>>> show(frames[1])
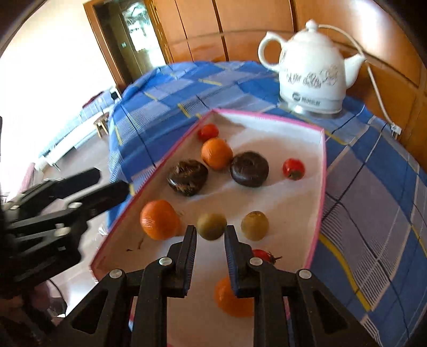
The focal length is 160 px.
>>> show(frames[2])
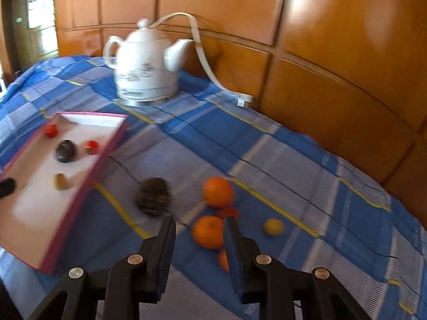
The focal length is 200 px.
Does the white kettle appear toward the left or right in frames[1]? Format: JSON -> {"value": "right"}
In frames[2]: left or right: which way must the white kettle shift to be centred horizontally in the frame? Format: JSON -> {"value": "right"}
